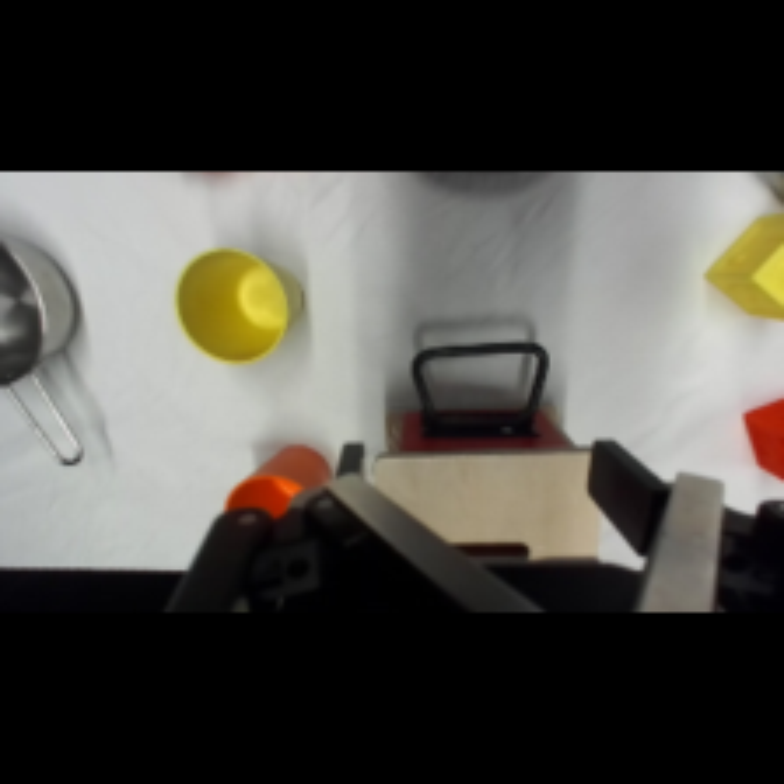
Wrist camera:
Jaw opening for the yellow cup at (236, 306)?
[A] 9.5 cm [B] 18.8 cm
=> A
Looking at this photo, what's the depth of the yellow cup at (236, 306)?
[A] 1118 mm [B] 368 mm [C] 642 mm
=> B
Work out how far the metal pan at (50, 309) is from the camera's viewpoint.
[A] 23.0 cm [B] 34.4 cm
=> B
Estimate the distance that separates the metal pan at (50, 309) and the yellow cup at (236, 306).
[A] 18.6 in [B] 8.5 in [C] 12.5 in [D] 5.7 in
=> D
